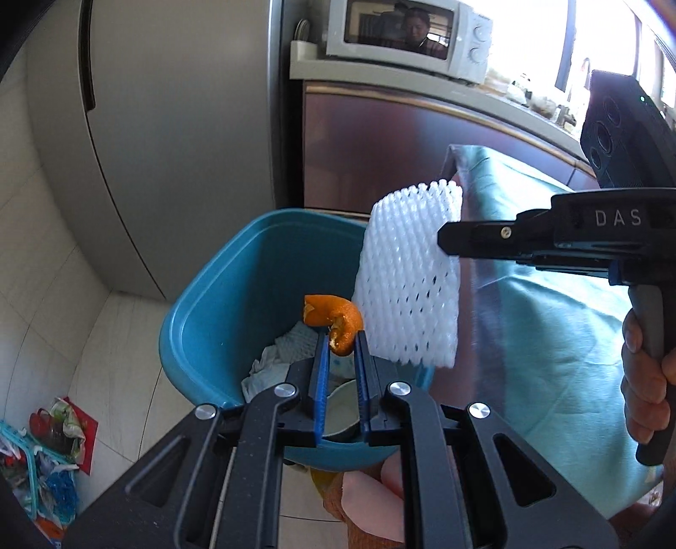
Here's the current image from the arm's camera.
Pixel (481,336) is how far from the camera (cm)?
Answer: 13
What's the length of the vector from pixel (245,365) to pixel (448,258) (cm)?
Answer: 25
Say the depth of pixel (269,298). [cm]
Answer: 27
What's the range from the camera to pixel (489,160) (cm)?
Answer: 27
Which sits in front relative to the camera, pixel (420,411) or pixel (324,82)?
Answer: pixel (420,411)
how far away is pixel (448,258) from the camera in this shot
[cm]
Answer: 13
